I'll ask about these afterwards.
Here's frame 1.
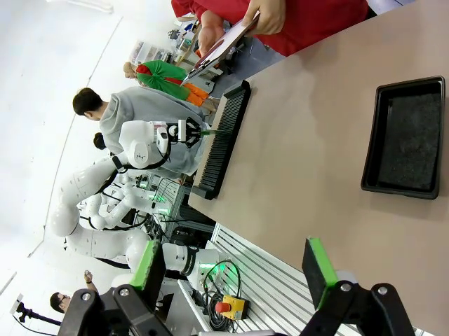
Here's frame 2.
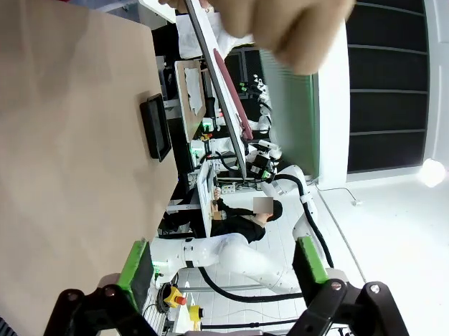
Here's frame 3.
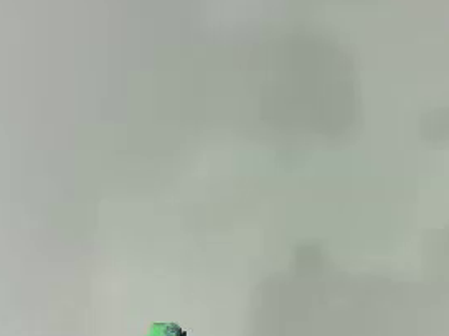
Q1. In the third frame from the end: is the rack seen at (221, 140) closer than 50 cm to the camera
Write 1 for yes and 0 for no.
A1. 0

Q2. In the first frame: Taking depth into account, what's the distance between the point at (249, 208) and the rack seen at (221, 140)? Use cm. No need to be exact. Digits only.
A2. 39

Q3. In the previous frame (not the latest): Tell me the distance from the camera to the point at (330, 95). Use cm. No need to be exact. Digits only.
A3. 423

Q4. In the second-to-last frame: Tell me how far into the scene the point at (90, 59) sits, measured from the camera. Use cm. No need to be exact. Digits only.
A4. 43

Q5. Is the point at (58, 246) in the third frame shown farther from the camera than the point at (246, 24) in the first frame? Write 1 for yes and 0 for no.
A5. 0

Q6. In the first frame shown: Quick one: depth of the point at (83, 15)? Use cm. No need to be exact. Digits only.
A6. 396

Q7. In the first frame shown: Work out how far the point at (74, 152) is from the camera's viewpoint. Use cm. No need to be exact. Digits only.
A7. 448

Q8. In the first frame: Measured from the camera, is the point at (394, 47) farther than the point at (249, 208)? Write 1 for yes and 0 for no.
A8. 0

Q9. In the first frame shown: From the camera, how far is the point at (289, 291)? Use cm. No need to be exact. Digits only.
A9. 66

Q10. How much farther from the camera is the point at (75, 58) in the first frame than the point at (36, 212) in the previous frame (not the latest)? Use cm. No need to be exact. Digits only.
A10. 386

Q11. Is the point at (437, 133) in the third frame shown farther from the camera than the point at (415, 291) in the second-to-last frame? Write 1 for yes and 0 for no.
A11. 0

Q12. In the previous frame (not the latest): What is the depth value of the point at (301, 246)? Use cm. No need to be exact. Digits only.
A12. 13

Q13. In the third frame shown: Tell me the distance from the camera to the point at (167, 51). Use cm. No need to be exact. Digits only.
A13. 27

